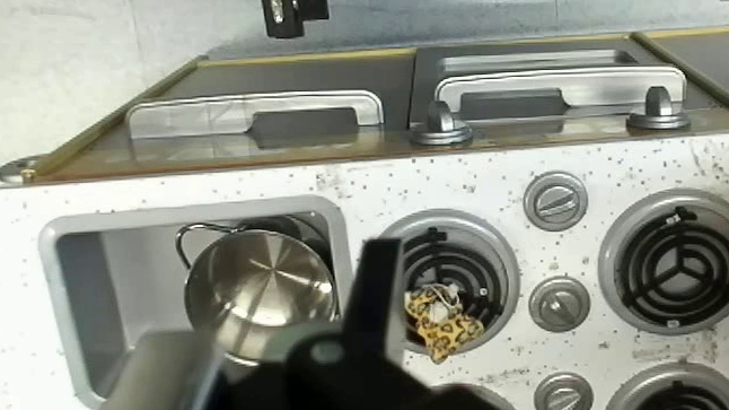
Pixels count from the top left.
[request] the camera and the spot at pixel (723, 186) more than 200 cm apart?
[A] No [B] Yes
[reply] [A] No
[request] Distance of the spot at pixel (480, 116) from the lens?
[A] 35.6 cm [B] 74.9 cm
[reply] [B] 74.9 cm
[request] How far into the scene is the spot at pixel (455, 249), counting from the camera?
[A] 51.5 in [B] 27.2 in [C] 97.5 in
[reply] [B] 27.2 in
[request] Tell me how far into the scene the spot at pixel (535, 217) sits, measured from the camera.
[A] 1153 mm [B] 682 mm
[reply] [B] 682 mm
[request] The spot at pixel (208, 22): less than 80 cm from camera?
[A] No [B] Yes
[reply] [A] No
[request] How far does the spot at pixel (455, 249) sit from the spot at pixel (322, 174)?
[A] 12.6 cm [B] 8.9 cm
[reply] [A] 12.6 cm
